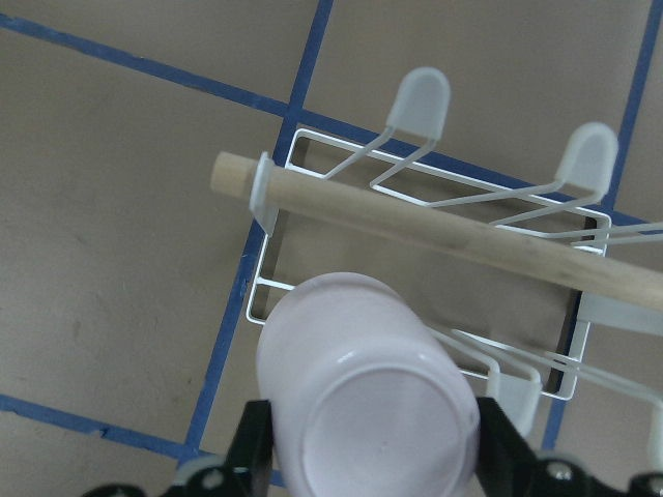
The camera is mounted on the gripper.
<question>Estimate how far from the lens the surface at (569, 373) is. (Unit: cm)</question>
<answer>Estimated at 33.4 cm.</answer>
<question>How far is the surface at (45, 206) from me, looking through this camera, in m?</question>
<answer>I'd say 0.315 m.</answer>
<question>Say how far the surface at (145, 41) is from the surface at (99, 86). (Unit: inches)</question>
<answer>Approximately 1.7 in.</answer>
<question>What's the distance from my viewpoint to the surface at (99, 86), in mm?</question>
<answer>320 mm, roughly.</answer>
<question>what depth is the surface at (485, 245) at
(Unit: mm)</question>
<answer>Its depth is about 158 mm.</answer>
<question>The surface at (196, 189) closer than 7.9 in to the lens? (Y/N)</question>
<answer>N.</answer>
